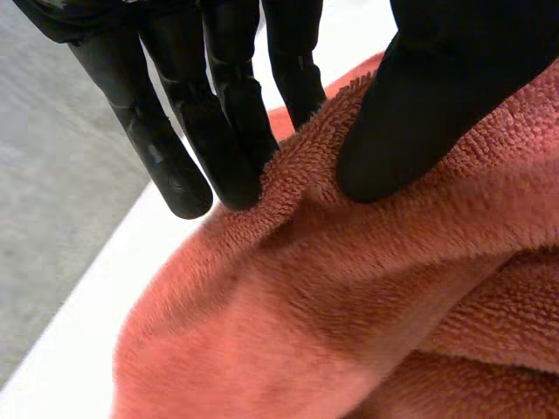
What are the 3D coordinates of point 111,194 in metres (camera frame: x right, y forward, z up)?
(-0.273, 0.551, 0.029)

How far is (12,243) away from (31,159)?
12.1cm

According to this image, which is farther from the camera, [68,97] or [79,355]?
[68,97]

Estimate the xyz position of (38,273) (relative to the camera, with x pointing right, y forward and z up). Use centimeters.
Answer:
(-35.4, 49.8, -9.0)

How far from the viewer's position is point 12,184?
473mm

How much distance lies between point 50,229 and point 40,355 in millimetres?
175

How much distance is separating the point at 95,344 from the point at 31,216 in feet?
0.811

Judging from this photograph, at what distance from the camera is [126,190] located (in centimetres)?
56.4

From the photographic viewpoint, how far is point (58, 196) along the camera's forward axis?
50.6 cm

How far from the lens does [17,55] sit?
0.468m

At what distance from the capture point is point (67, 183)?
51.3 cm

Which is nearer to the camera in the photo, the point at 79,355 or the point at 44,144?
the point at 79,355

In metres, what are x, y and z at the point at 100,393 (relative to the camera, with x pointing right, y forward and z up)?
(-0.157, 0.297, -0.158)

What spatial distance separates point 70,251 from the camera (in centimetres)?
52.1

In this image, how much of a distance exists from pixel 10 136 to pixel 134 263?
0.864 ft

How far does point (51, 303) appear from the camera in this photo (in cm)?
50.9

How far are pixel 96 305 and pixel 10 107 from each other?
299mm

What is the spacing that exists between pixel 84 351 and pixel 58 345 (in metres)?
0.092

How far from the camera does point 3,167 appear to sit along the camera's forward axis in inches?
18.33

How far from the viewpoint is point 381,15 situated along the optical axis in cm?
34.1
